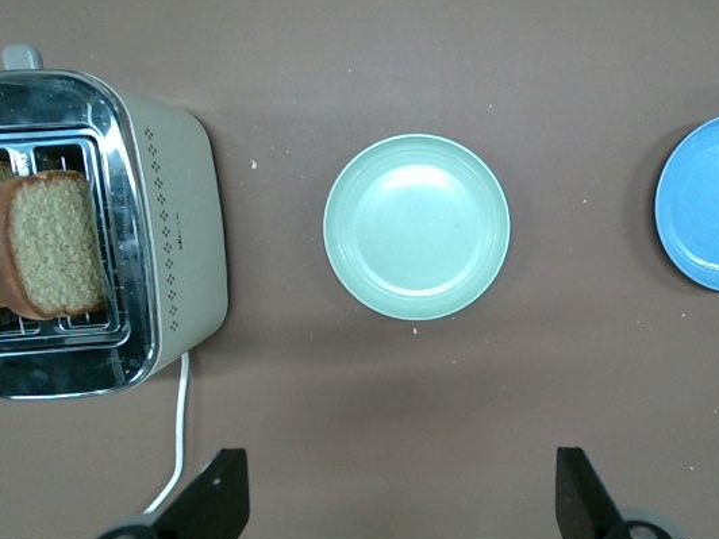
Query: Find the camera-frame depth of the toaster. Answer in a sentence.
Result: From where the picture was taken, the toaster is about 40.2 centimeters away.
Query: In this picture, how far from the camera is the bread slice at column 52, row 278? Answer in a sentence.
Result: The camera depth at the bread slice at column 52, row 278 is 37.1 centimeters.
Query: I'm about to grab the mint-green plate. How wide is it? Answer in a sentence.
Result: The mint-green plate has a width of 19.8 centimeters.
